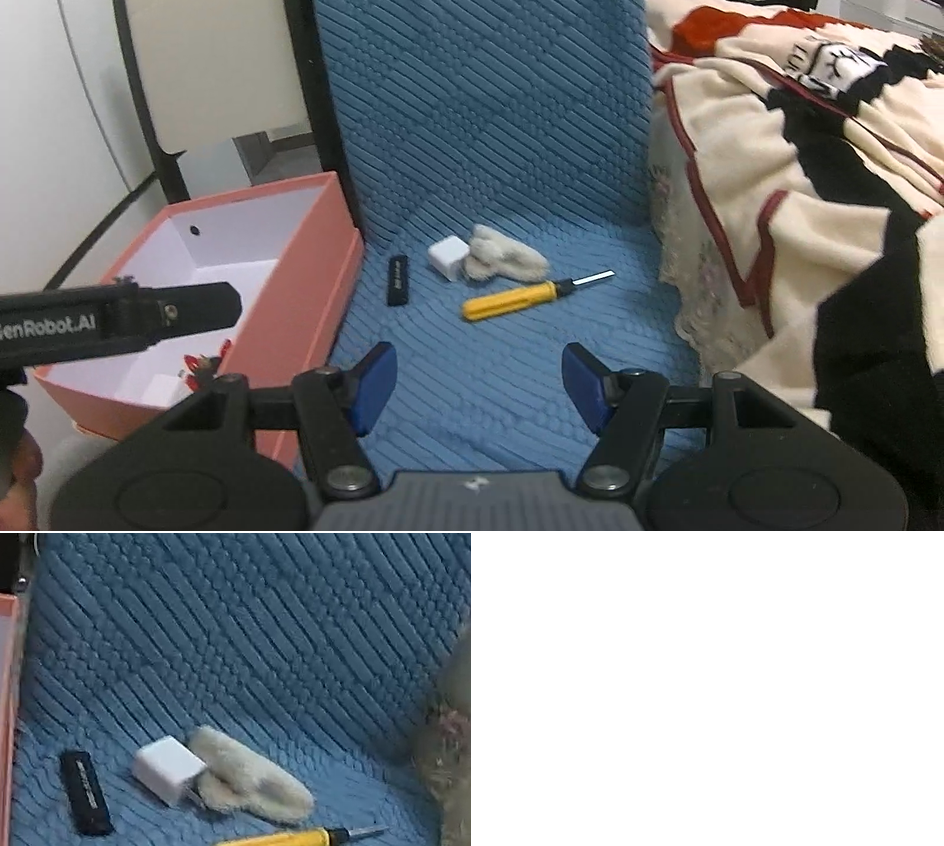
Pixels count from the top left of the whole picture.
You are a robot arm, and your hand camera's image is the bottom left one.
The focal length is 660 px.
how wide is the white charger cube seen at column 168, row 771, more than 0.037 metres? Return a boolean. true
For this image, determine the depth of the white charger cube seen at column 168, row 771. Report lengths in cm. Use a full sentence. In this image, the depth of the white charger cube seen at column 168, row 771 is roughly 48.8 centimetres.
